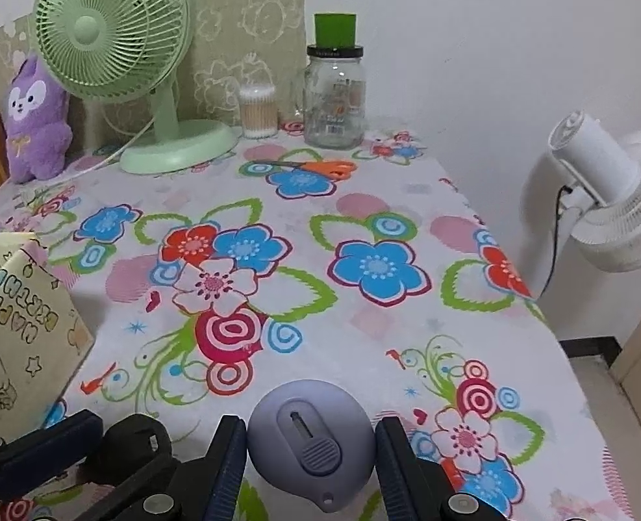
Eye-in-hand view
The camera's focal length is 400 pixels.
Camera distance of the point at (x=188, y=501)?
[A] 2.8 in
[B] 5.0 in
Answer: A
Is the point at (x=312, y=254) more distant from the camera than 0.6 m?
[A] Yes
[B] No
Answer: B
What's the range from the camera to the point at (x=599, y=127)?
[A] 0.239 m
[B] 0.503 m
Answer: B
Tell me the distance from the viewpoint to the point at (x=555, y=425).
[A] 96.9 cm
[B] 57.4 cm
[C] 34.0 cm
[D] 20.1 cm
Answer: D
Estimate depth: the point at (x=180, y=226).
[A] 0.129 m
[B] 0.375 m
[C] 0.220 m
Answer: B
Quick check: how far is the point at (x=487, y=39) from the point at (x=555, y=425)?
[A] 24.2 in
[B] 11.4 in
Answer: A
